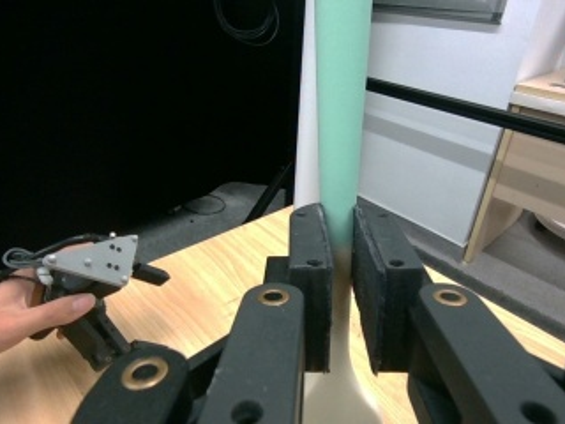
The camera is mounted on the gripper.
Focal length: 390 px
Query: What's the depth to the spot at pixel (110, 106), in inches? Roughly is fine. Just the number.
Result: 56
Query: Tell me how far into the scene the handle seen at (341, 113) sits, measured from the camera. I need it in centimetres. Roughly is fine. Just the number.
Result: 8
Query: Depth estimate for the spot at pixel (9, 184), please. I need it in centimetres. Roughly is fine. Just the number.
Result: 133
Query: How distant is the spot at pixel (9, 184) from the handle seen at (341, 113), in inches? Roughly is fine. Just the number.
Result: 61
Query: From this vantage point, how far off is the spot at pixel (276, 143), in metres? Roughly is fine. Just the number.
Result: 2.05
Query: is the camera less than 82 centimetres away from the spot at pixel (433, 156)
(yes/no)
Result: no
